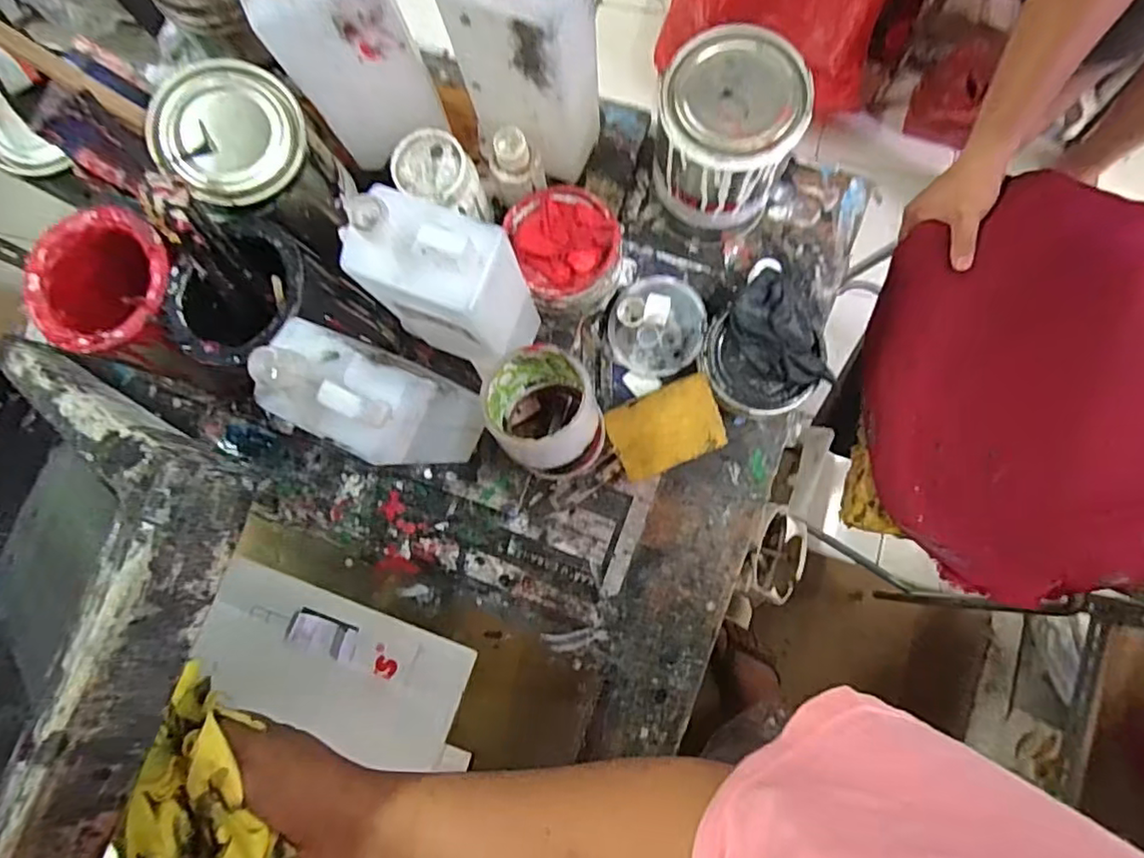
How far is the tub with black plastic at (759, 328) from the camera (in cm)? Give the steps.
Edges: (767, 257), (767, 417)
Actual span: about 14.0 cm
Span in the image = 417 - 257 = 160 px
Focal length: about 610 px
Depth = focal length * actual span / span in the image = 610 * 14.0 / 160 = 53.4 cm
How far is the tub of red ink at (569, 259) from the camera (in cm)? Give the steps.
Edges: (562, 185), (562, 317)
Actual span: about 11.7 cm
Span in the image = 317 - 185 = 132 px
Depth = focal length * actual span / span in the image = 610 * 11.7 / 132 = 54.1 cm
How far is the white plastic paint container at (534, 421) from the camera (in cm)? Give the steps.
Edges: (542, 344), (543, 477)
Actual span: about 11.3 cm
Span in the image = sqrt((543 - 542)^2 + (477 - 344)^2) = 133 px
Depth = focal length * actual span / span in the image = 610 * 11.3 / 133 = 51.8 cm
